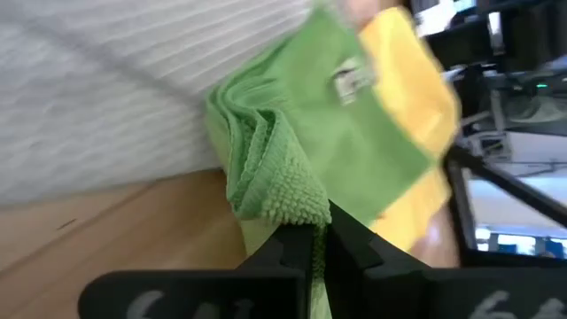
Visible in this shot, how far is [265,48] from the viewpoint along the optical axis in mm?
182

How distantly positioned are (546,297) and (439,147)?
0.41 m

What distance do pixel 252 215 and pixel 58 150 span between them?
72 mm

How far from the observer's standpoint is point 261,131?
12.0cm

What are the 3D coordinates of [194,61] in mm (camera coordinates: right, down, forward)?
(-46, -51, 144)

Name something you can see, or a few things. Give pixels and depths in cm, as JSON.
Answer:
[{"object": "green towel", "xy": [354, 151], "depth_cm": 19.3}]

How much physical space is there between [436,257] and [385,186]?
0.26 meters

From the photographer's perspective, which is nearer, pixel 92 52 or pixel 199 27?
pixel 92 52

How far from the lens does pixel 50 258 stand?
98 mm

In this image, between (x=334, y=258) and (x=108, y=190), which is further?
(x=108, y=190)

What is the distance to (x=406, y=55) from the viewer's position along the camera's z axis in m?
0.34

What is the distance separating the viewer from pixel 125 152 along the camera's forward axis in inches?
4.58

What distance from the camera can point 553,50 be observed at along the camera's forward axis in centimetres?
30.9

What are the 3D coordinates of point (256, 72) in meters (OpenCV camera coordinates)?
(-0.017, -0.051, 0.161)

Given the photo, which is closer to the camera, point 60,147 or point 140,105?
point 60,147

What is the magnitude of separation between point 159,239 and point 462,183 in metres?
0.48

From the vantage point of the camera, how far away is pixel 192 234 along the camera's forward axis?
13.7 centimetres

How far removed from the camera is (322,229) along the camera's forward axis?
87mm
